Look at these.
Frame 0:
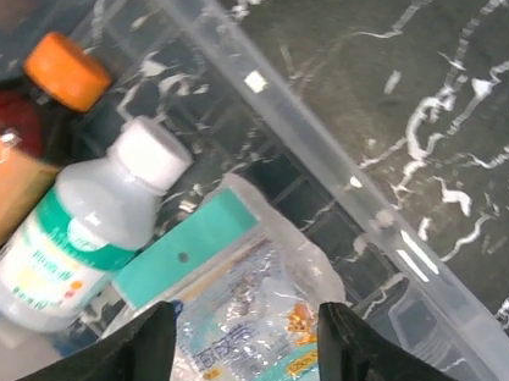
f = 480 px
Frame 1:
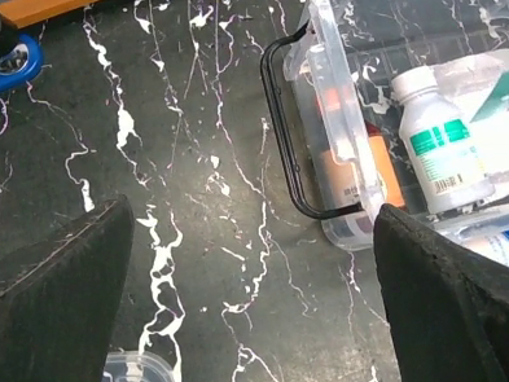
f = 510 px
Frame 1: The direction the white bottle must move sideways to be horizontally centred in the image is left.
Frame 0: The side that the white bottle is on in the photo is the left.
